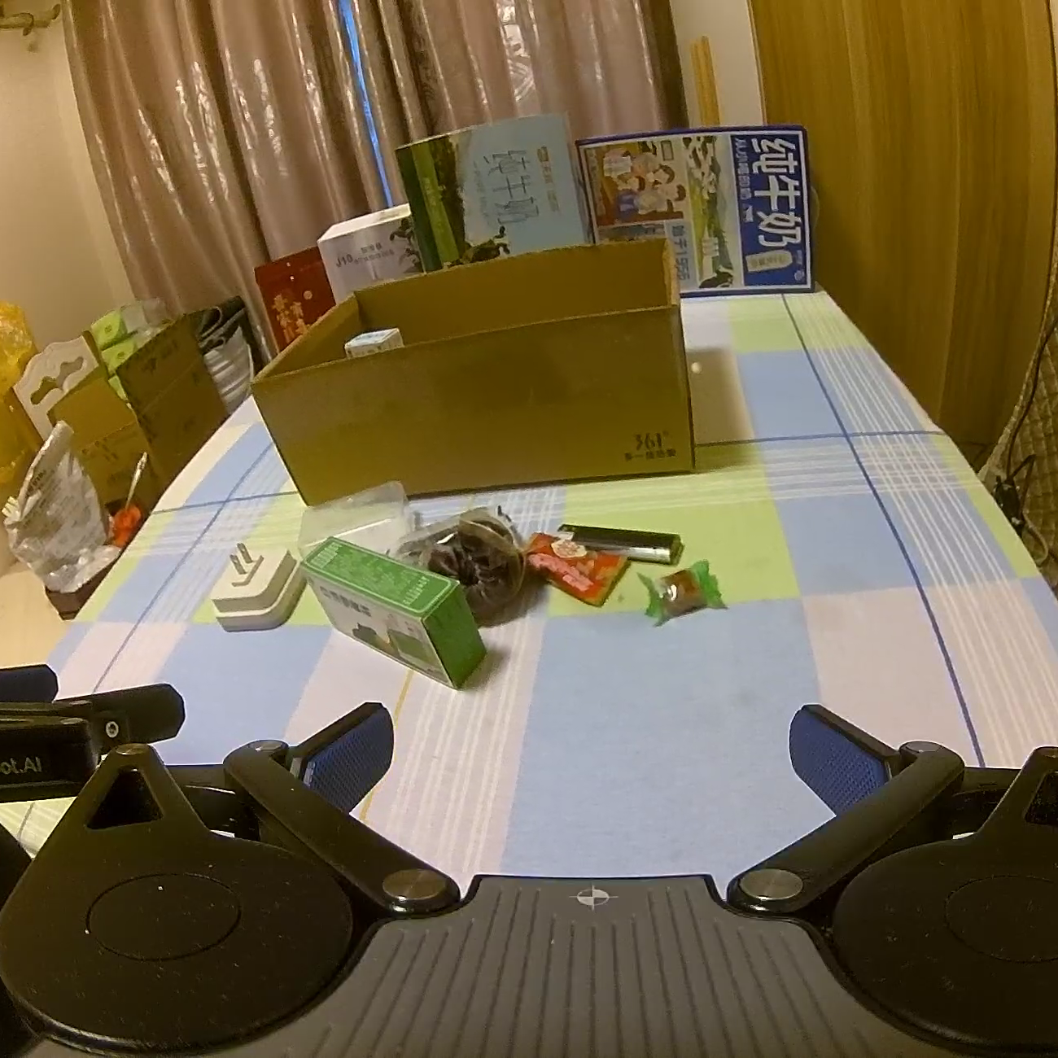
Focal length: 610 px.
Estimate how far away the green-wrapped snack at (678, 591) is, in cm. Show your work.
Real size ~ 4.1 cm
Edge pixels: (649, 599), (717, 581)
Size in pixels = sqrt((717 - 649)**2 + (599 - 581)**2) = 70 px
Depth = focal length * real size / size in pixels = 610 * 4.1 / 70 = 35.7 cm
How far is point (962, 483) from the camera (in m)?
0.392
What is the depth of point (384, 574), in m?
0.321
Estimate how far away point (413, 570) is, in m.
0.319
